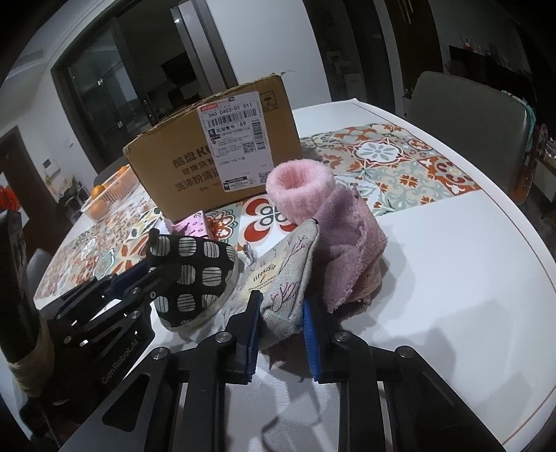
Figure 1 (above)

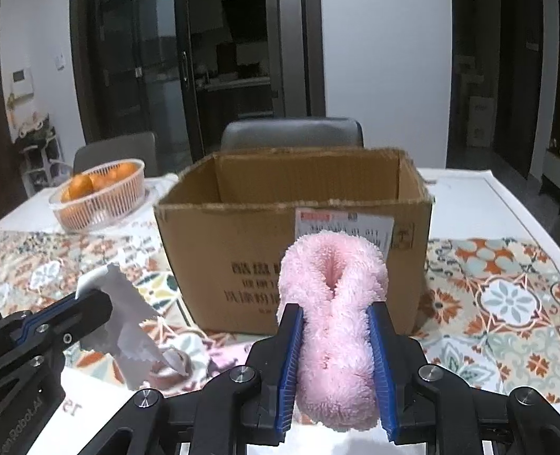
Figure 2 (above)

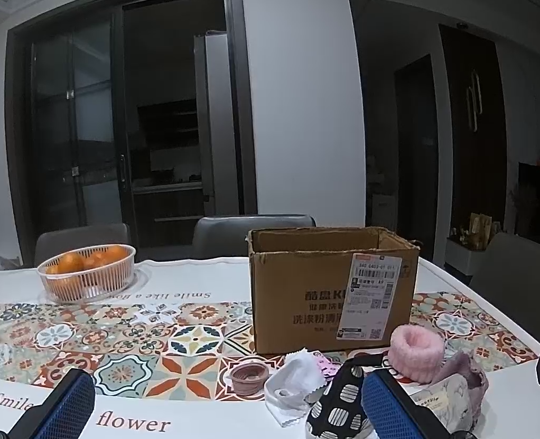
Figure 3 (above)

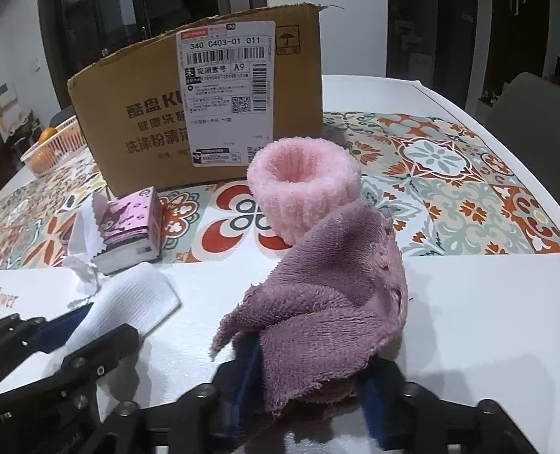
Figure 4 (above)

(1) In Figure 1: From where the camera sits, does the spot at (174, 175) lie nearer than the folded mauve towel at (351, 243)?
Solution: no
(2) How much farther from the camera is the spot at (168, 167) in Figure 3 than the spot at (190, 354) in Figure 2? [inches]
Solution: 134.3 inches
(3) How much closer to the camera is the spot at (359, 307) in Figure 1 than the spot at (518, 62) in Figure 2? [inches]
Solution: 78.3 inches
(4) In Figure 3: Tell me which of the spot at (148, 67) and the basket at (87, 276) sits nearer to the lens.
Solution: the basket at (87, 276)
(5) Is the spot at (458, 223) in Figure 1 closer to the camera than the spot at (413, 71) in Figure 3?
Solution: yes
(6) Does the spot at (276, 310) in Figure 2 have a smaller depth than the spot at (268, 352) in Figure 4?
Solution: no
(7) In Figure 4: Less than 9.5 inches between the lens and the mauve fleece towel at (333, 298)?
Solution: yes
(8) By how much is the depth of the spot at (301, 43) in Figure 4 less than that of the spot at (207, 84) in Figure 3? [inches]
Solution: 63.2 inches
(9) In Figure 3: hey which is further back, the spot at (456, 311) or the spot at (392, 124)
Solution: the spot at (392, 124)
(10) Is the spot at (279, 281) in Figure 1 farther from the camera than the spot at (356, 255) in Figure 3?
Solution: no
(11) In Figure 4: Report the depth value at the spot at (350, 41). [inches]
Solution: 44.1 inches
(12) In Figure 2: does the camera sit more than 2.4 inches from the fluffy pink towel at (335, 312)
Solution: yes
